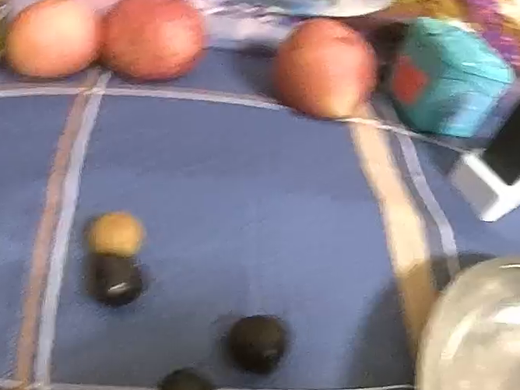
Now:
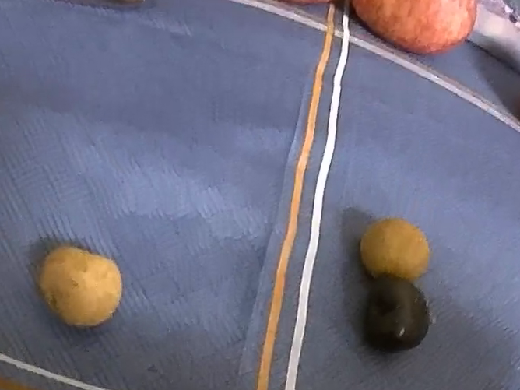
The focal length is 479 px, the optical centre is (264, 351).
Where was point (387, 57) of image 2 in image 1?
[133, 94]
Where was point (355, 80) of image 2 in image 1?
[102, 123]
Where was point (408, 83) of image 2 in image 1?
[151, 108]
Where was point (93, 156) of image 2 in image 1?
out of view
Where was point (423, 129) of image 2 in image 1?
[160, 139]
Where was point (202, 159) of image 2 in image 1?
out of view
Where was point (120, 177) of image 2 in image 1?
out of view
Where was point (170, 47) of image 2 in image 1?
out of view
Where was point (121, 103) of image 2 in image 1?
out of view
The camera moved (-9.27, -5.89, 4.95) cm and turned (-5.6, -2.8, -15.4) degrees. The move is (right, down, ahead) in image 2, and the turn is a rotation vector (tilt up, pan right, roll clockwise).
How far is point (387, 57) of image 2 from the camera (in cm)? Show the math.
In image 1: (133, 94)
Lens distortion: too large to triangulate
Depth ≈ 23.0 cm
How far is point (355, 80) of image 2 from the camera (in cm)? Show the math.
In image 1: (102, 123)
Lens distortion: too large to triangulate
Depth ≈ 21.3 cm
